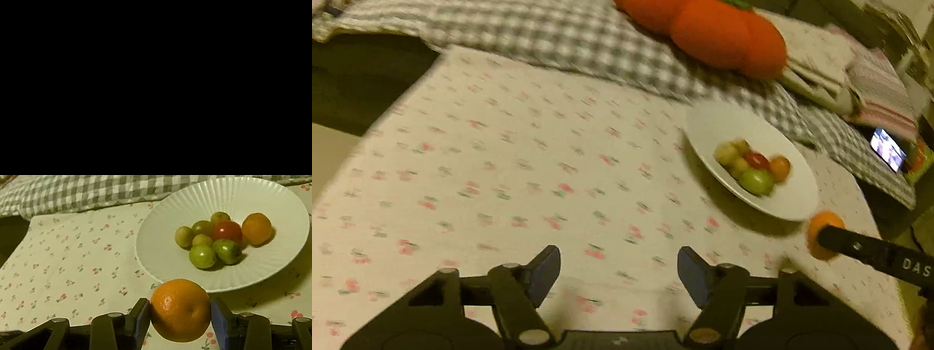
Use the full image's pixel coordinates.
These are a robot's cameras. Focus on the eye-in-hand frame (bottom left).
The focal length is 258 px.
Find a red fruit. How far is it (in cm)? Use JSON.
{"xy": [228, 231], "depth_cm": 30.2}
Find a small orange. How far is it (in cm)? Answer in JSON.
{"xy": [257, 229], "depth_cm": 28.3}
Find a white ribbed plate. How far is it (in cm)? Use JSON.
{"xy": [281, 210], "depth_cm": 30.9}
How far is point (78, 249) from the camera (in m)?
0.414
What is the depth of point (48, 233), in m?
0.495
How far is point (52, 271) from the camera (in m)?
0.390
